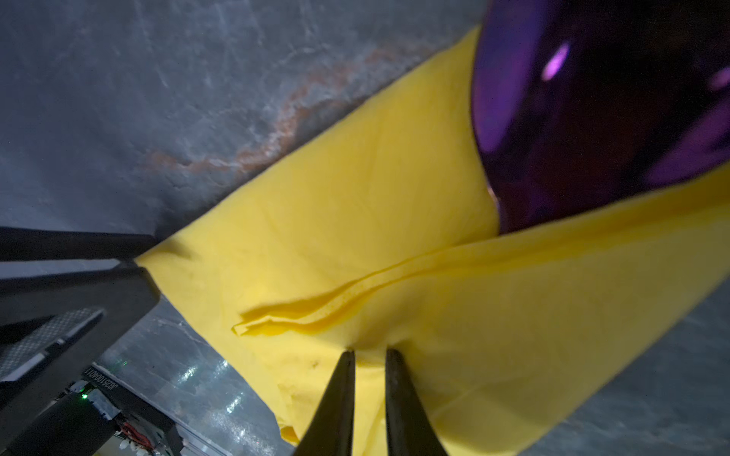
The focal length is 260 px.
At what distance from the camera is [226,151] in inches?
3.38

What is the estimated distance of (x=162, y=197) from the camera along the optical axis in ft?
0.36

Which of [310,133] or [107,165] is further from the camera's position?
[107,165]

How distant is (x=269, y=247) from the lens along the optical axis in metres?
0.09

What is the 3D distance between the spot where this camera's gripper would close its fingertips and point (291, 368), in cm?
3.9

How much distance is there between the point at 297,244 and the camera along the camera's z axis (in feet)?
0.28

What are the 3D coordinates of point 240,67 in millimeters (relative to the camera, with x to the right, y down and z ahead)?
(-36, -40, 72)

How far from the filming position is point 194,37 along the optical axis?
0.240 feet

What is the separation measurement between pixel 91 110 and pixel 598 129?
0.547ft

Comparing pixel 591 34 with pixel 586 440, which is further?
pixel 586 440

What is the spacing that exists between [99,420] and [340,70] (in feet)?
1.28

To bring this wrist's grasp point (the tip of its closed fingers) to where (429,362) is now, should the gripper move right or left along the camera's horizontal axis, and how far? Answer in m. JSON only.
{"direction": "right", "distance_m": 0.020}

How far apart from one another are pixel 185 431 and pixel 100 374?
114mm

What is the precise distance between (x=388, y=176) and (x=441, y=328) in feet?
0.14

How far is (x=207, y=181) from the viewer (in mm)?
95

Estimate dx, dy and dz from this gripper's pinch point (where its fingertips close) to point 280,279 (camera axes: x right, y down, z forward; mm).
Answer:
(-32, -29, 1)

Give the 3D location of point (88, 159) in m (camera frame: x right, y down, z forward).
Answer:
(-0.130, -0.026, 0.118)

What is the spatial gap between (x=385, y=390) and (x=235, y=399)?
0.481 ft

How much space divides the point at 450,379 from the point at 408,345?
0.62 inches

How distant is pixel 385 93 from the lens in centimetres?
6.0

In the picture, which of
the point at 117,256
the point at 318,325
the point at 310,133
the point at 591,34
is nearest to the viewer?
the point at 591,34

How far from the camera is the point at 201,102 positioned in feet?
0.27

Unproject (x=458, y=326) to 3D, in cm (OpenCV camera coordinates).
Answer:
(2.5, 2.8, 7.2)

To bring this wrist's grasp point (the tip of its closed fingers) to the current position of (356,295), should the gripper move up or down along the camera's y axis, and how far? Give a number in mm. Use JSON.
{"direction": "up", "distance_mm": 27}

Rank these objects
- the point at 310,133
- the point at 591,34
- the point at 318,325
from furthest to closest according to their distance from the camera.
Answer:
the point at 318,325, the point at 310,133, the point at 591,34

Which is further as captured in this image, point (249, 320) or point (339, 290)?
point (249, 320)

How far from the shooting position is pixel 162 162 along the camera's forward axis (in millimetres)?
100
